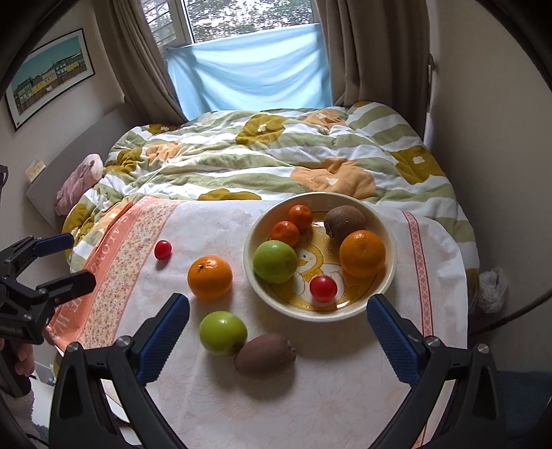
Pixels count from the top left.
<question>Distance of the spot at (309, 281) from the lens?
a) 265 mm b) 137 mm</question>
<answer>a) 265 mm</answer>
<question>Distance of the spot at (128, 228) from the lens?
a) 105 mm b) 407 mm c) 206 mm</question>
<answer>b) 407 mm</answer>
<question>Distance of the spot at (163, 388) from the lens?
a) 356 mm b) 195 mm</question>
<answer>b) 195 mm</answer>
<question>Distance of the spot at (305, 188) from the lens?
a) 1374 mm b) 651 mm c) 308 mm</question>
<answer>b) 651 mm</answer>
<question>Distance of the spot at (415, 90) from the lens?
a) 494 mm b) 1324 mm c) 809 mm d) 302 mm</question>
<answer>c) 809 mm</answer>
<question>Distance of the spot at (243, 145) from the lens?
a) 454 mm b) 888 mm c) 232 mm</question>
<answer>b) 888 mm</answer>
